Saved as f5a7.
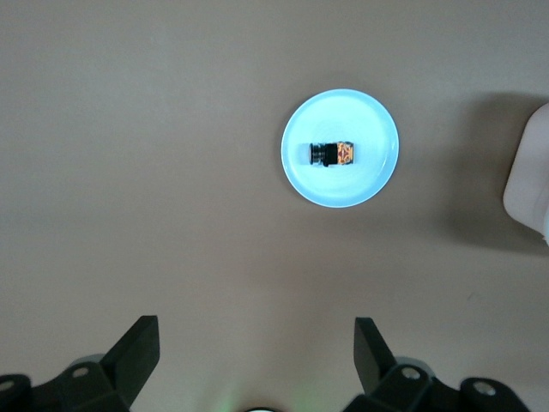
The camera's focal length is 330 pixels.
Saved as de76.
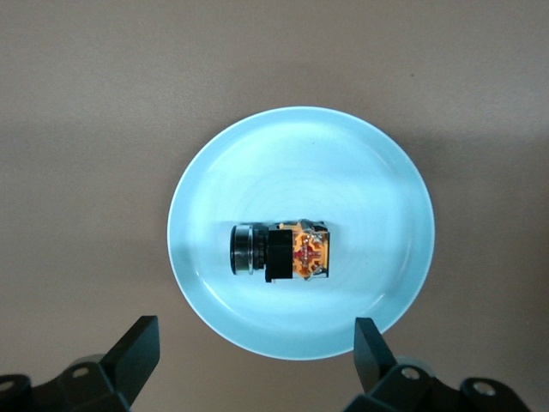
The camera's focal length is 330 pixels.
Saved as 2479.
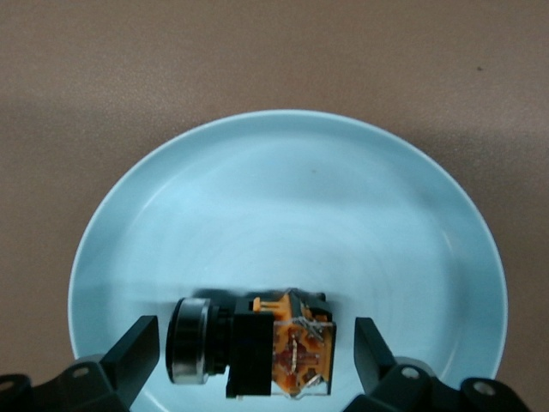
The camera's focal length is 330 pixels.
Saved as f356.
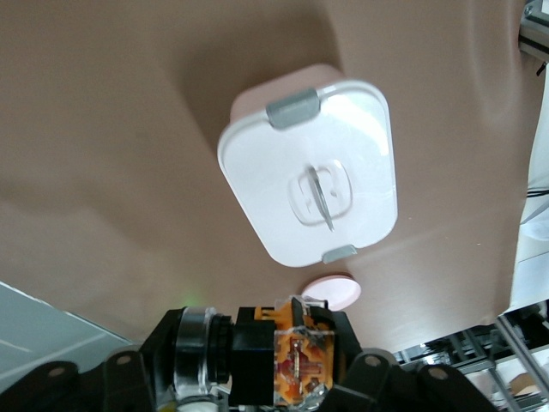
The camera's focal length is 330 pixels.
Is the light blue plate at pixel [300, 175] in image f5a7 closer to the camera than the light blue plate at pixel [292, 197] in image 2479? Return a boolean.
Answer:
False
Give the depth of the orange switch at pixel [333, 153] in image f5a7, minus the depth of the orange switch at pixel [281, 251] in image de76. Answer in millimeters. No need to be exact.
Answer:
293 millimeters
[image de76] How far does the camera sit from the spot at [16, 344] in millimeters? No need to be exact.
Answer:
About 281 millimeters
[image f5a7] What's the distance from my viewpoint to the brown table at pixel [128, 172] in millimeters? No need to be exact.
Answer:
About 562 millimeters
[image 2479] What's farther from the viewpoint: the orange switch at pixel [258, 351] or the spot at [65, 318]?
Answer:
The spot at [65, 318]
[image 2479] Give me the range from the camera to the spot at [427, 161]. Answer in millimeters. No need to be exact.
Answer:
About 128 millimeters
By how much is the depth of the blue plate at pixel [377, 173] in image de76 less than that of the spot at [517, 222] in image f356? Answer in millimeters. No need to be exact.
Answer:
683 millimeters
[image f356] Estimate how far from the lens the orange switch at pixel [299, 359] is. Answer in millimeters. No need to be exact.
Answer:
About 128 millimeters
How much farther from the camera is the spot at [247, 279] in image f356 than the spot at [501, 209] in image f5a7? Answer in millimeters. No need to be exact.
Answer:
328 millimeters
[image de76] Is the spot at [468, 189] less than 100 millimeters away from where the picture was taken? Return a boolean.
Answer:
False
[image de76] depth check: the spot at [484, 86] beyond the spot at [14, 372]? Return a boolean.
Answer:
False
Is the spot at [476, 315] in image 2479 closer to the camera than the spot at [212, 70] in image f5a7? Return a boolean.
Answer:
True
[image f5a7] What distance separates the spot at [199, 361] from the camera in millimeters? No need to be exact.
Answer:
About 654 millimeters
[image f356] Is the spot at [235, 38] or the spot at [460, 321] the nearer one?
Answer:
The spot at [235, 38]
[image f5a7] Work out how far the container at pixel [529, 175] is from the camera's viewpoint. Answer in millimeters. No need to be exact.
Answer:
About 486 millimeters
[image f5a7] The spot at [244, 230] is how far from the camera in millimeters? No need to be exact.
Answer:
About 584 millimeters
